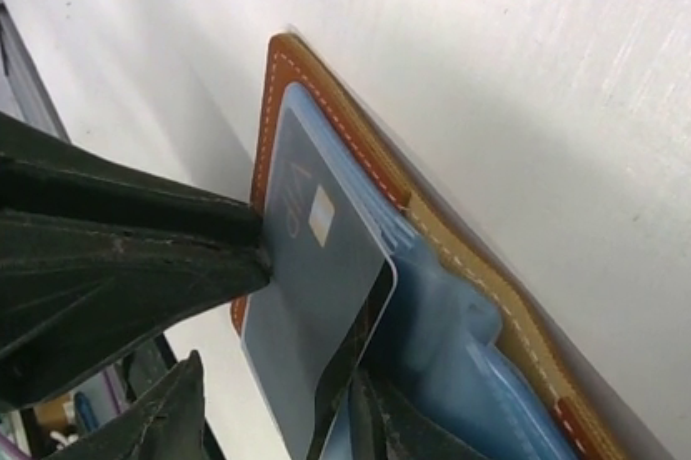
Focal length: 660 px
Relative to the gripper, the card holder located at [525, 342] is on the right.
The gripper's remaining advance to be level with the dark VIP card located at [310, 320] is 1.1 centimetres.
